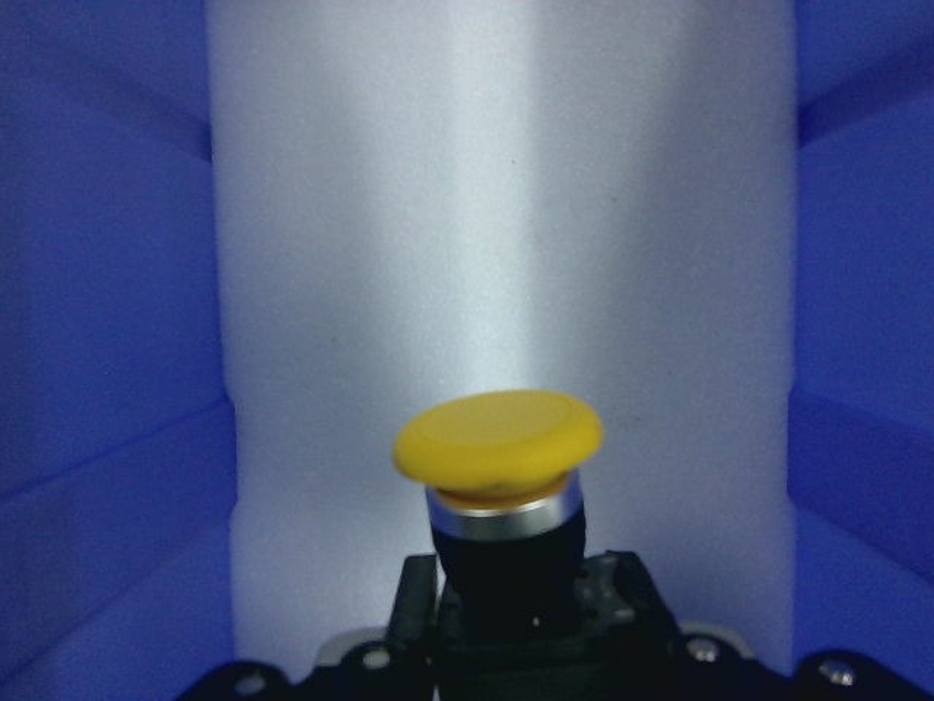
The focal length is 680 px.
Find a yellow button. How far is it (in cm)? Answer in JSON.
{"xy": [498, 444], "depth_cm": 13.0}
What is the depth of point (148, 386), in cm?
16.9
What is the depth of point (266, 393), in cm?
21.2
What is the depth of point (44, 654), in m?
0.133
